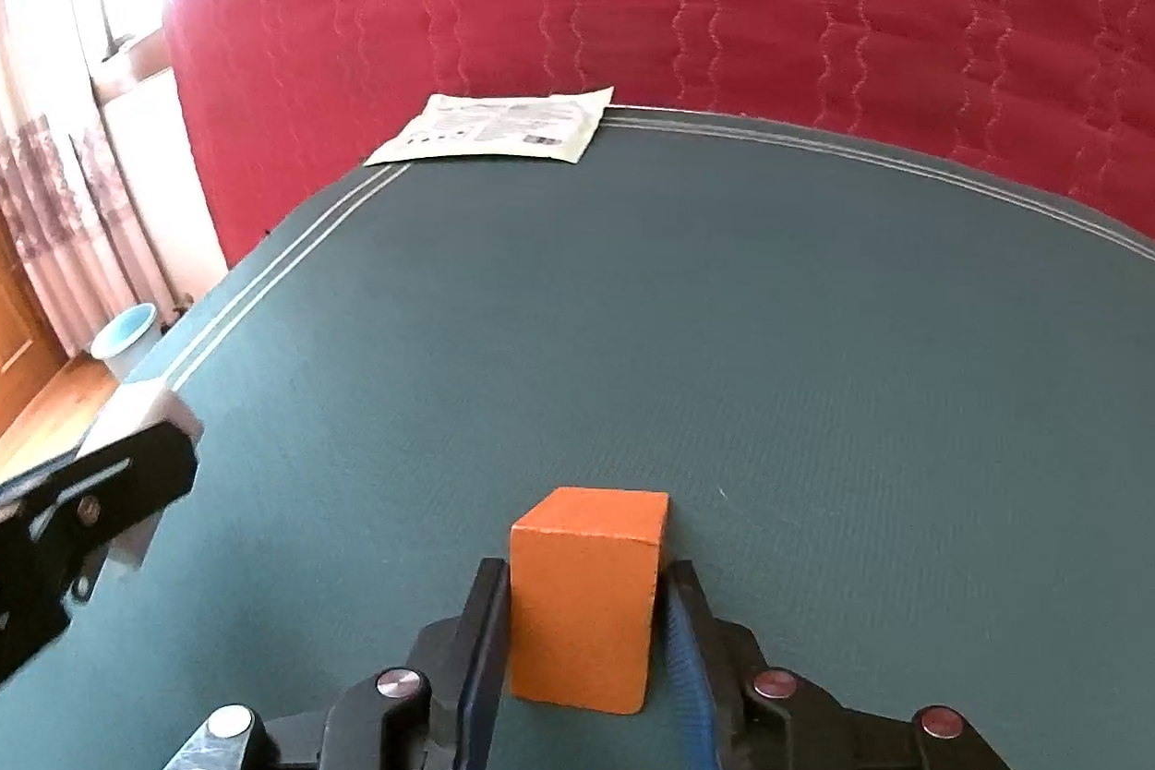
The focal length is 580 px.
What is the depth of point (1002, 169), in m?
0.284
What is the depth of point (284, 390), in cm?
18.8
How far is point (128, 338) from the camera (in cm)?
111.3
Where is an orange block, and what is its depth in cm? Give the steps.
Position in the image: (588, 548)
Opposite edges: (512, 587), (653, 604)
Apparent size = sqrt((653 - 512)**2 + (604 - 587)**2) = 142 px
True size ~ 2.8 cm
Distance from the camera = focal length * true size / apparent size = 580 * 2.8 / 142 = 11.4 cm
